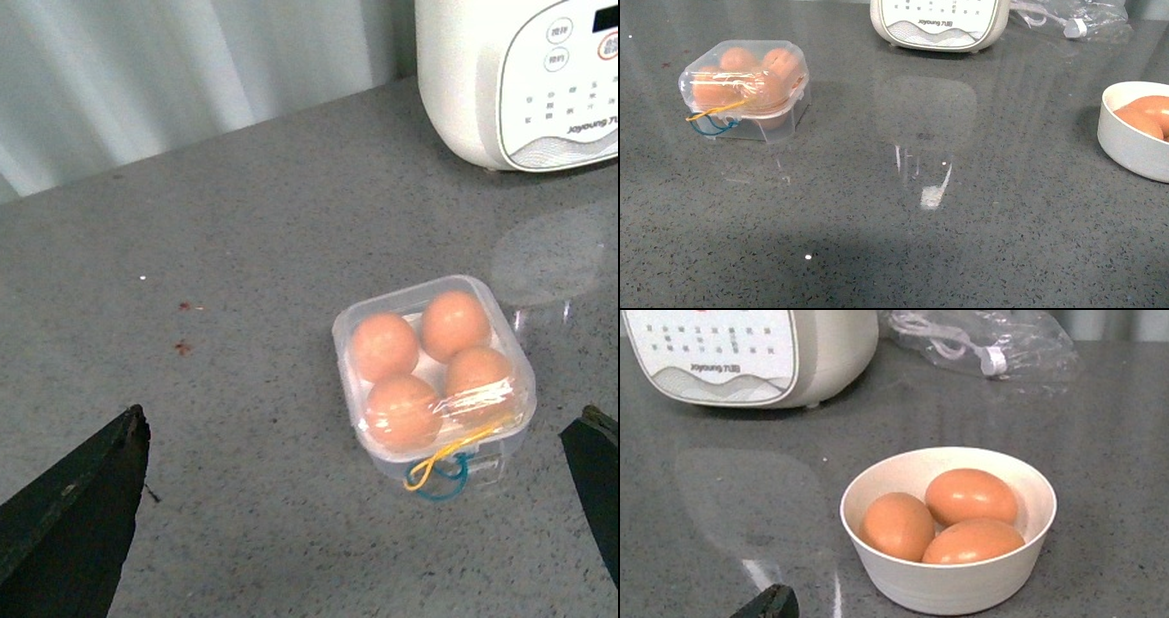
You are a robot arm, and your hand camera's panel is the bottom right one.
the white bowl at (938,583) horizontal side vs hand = Left.
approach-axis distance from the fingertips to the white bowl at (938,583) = 133 mm.
